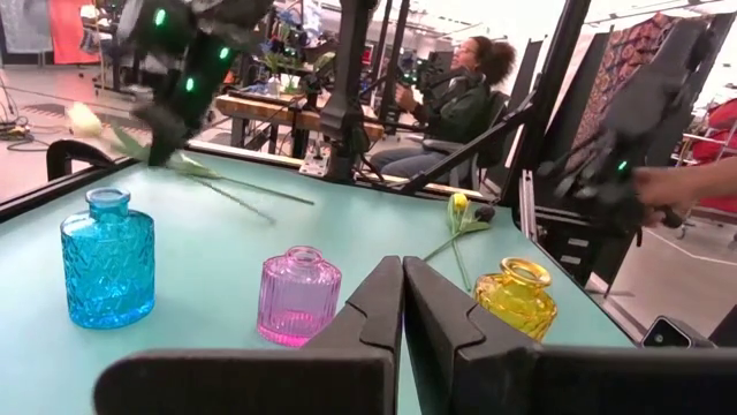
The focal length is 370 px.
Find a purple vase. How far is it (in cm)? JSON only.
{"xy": [301, 280], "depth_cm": 31.5}
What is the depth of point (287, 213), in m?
0.595
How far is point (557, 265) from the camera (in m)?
0.609
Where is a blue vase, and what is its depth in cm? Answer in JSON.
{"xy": [106, 232], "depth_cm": 29.3}
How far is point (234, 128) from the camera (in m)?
1.861
